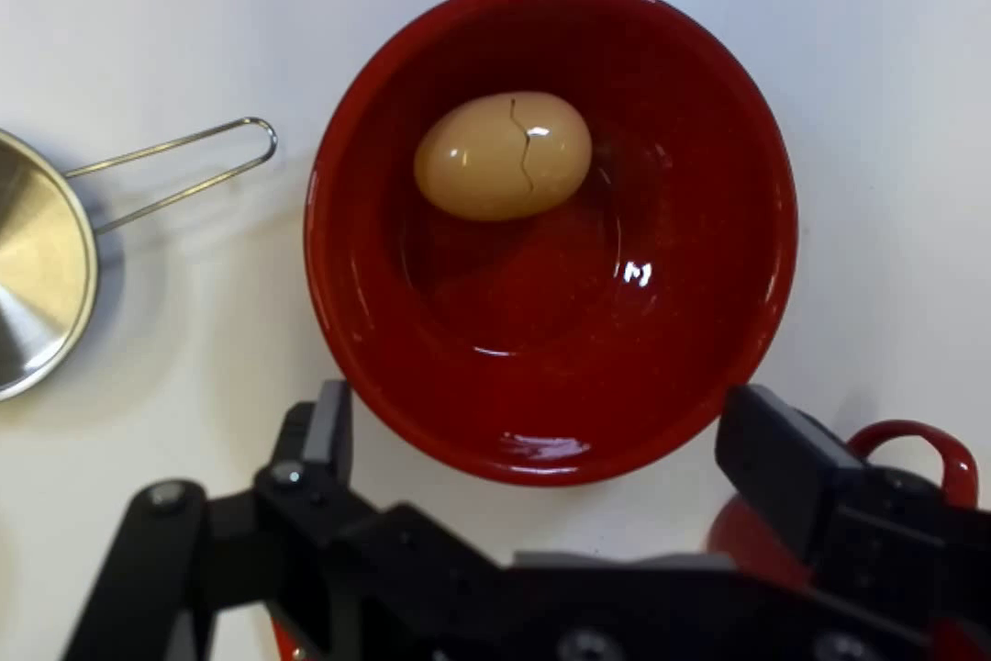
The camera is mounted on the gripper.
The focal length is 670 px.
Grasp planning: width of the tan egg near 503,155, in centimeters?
approx. 4.0 cm
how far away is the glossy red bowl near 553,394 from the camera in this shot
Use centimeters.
approx. 24.6 cm
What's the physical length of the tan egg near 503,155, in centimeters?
approx. 5.8 cm
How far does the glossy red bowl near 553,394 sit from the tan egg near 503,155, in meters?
approx. 0.089 m
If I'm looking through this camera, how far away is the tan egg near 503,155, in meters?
approx. 0.208 m
